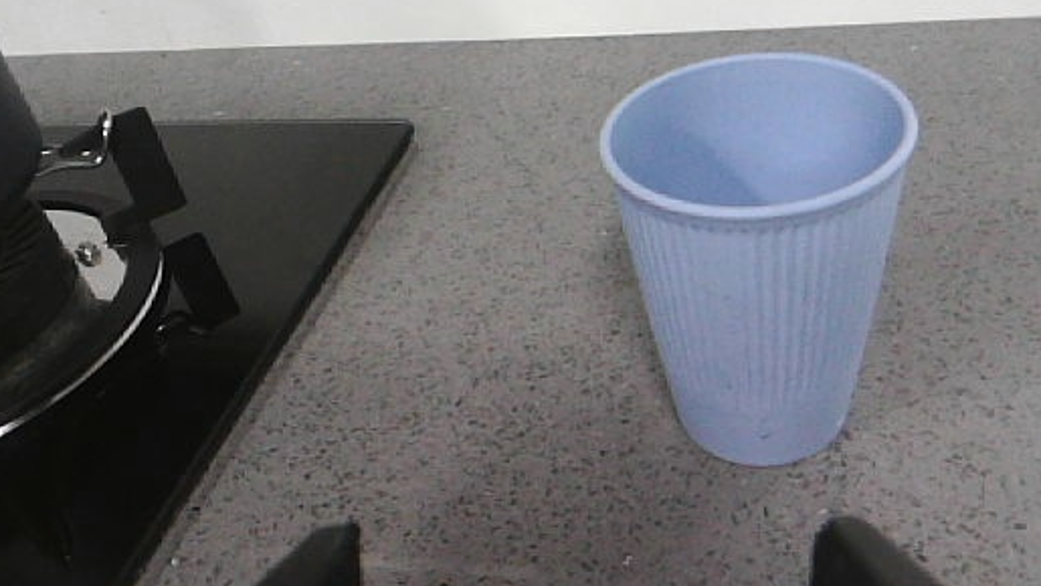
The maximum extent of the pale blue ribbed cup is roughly 4.7 inches.
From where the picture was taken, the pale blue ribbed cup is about 12.0 inches away.
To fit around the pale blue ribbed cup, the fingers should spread 2.8 inches.
